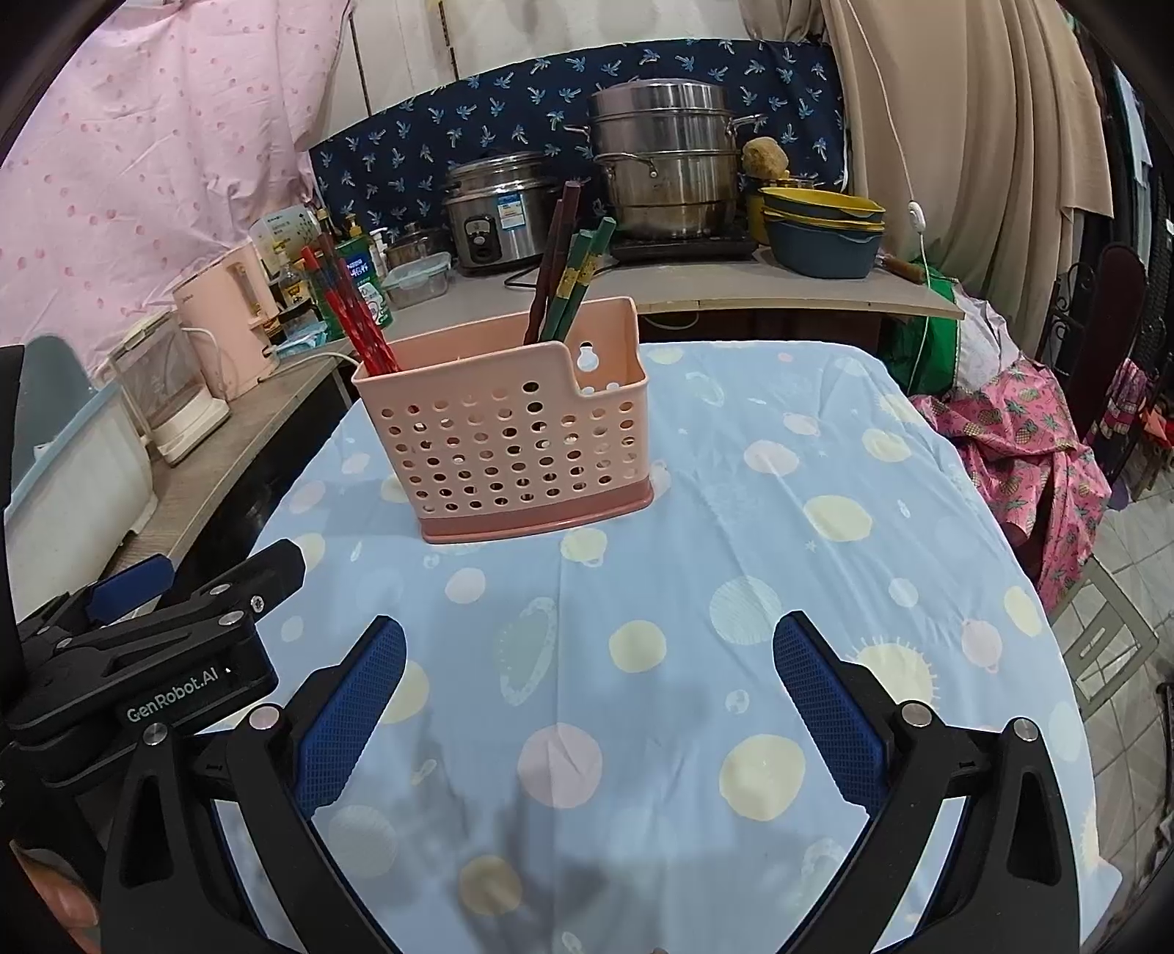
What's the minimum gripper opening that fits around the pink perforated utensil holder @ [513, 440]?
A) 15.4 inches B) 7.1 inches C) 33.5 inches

B

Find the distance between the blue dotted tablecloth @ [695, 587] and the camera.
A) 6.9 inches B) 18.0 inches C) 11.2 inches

C

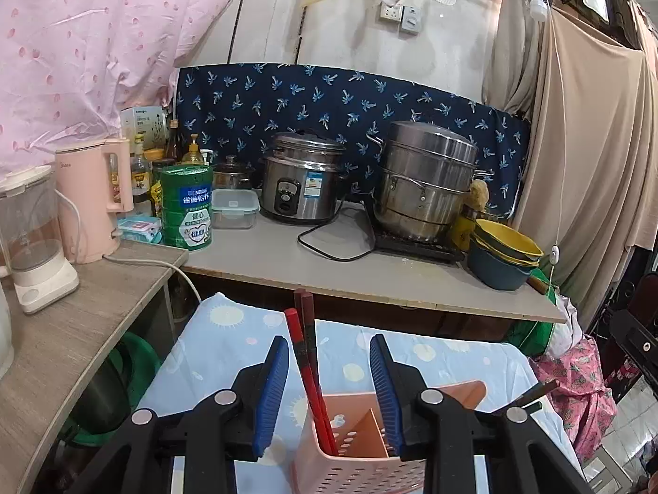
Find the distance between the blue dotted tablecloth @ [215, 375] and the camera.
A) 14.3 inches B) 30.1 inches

A

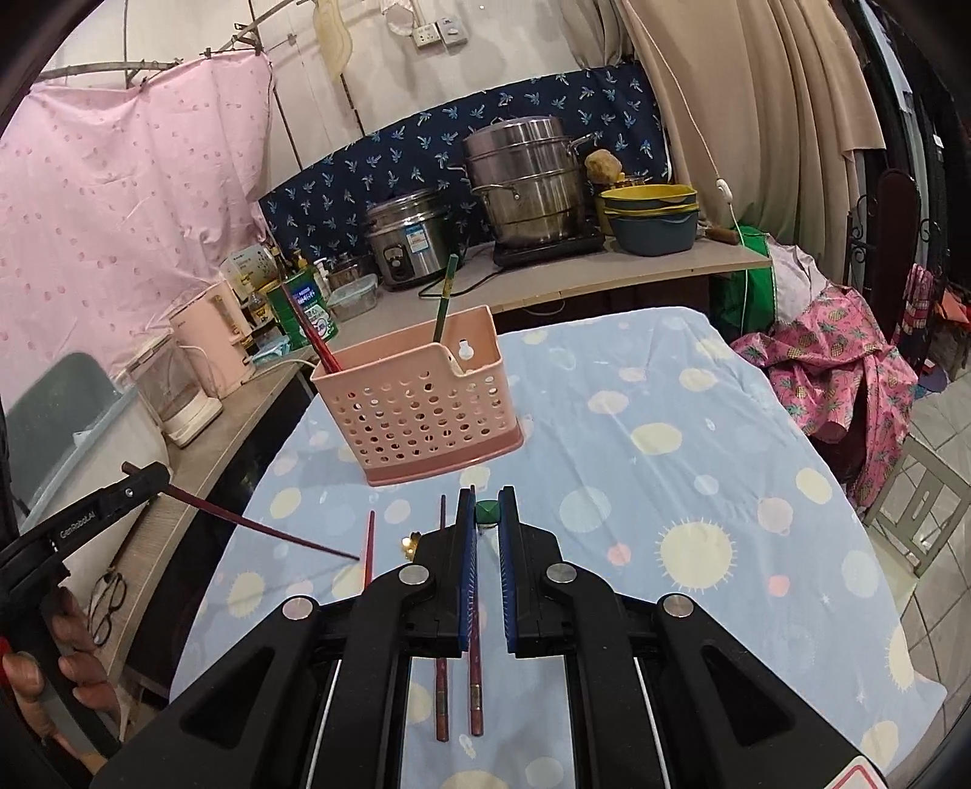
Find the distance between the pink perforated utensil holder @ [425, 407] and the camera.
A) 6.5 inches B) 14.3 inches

B

